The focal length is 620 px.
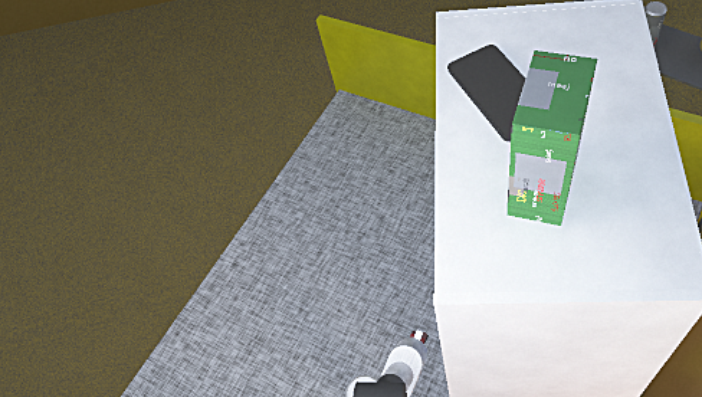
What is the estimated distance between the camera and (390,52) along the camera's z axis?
56.50 inches

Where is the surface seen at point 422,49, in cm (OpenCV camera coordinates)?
(15.9, -32.7, 137.1)

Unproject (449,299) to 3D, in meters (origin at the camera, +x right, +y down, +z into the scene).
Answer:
(0.106, 0.109, 0.649)

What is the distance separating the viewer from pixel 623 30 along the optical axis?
819mm

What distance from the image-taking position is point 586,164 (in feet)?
2.337

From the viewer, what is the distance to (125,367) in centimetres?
236.4

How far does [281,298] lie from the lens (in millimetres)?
1344

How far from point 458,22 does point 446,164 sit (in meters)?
0.252

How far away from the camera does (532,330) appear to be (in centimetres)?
68.9

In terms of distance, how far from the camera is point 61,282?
2642 mm

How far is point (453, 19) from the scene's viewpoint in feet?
2.920

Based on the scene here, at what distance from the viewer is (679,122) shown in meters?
1.150

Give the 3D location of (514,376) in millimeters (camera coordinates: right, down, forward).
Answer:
(228, 247, 831)
